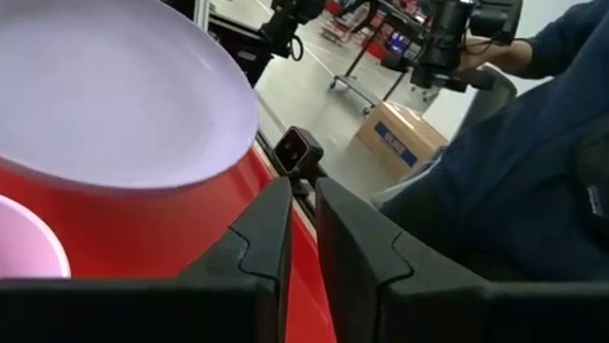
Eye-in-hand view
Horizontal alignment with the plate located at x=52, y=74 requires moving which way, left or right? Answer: left
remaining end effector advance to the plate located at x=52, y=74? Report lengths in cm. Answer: 20.5 cm
